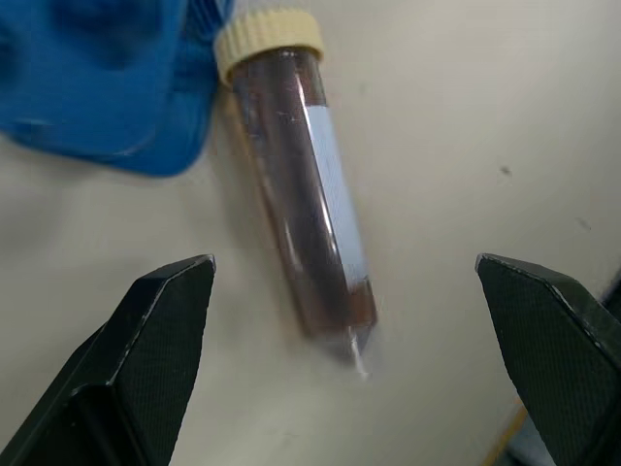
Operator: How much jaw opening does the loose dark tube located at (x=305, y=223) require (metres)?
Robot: It measures about 0.028 metres.
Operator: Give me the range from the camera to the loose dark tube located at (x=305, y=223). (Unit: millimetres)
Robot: The camera is 127 millimetres from the loose dark tube located at (x=305, y=223).
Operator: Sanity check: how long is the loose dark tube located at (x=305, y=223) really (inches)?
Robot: That's around 4.6 inches.
